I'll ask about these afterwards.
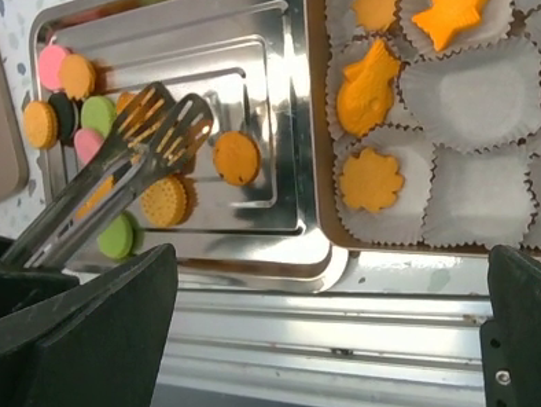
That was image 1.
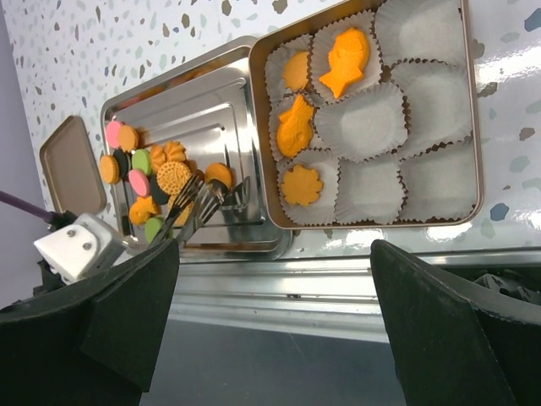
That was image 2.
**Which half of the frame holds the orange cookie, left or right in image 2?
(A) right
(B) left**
(B) left

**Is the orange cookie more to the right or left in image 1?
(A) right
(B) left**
(A) right

